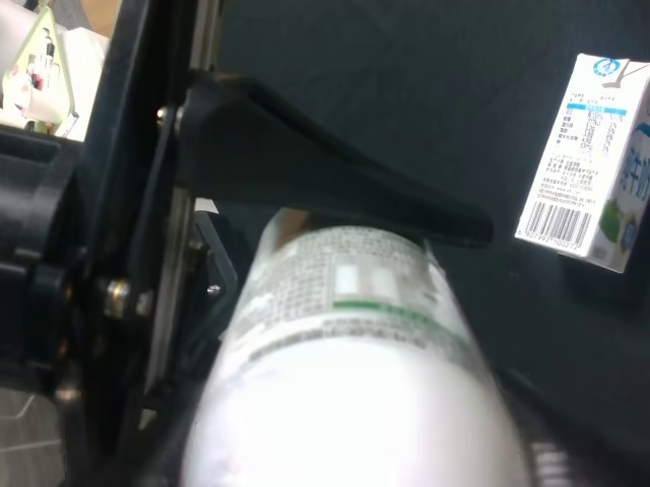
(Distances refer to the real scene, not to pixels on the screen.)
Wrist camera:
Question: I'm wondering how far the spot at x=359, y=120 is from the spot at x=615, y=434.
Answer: ~29.2 centimetres

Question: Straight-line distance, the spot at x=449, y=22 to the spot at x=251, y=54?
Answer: ~20.8 centimetres

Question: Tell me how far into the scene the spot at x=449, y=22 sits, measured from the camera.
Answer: ~46.3 centimetres

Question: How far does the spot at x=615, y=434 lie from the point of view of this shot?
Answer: ~35.5 centimetres

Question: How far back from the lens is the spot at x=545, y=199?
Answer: ~33.0 centimetres

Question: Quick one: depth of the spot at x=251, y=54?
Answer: ~59.1 centimetres

